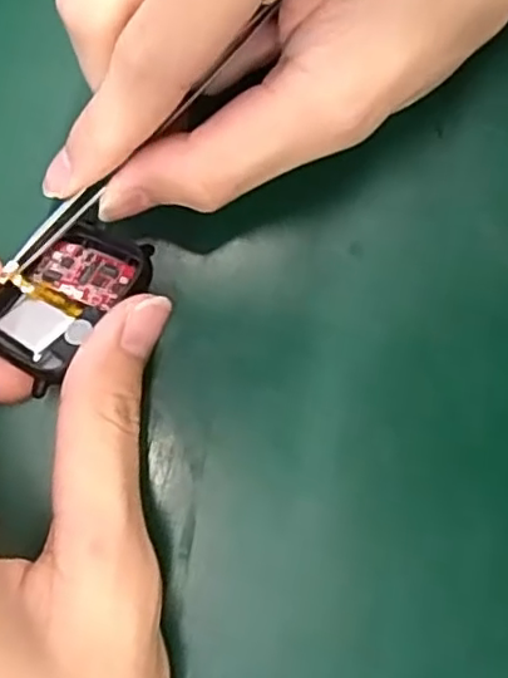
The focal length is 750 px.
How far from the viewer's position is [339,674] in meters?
0.21

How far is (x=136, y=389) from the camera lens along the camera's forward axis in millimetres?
182

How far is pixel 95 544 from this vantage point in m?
0.17

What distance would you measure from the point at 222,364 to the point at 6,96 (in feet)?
0.35

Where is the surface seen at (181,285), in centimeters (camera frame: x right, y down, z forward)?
(-2.1, -1.6, 21.4)

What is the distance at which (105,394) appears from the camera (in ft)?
0.58

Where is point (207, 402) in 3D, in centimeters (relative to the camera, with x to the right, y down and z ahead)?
(-1.4, 1.6, 21.2)

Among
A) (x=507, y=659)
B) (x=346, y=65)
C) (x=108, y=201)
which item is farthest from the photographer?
(x=507, y=659)

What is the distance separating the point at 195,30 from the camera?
0.15 metres

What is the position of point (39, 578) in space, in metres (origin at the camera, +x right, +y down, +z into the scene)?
(-0.046, 0.049, 0.163)

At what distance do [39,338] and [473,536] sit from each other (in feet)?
0.41

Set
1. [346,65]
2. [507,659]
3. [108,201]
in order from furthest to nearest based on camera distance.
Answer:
[507,659] > [108,201] > [346,65]

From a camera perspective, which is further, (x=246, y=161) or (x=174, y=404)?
(x=174, y=404)

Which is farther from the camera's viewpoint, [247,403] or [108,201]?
[247,403]

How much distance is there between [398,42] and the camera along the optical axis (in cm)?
17.0

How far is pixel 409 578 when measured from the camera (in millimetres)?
213

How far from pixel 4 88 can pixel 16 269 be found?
65 mm

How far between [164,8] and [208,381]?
0.10 meters

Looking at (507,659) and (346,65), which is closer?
(346,65)

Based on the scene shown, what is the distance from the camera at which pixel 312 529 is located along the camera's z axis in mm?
213

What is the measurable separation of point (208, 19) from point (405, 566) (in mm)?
147

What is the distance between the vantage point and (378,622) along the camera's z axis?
21.1 centimetres

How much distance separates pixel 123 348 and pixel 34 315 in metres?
0.03
